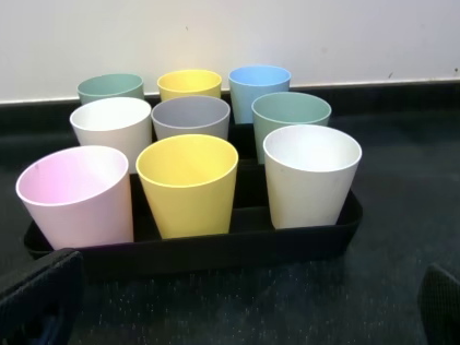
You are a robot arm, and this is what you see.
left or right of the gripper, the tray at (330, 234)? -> Right
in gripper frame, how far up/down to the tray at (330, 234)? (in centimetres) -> Down 9.0 cm
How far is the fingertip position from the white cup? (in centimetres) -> 16.0 cm
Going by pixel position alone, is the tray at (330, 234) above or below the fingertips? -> Above
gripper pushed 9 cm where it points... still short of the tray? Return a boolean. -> True
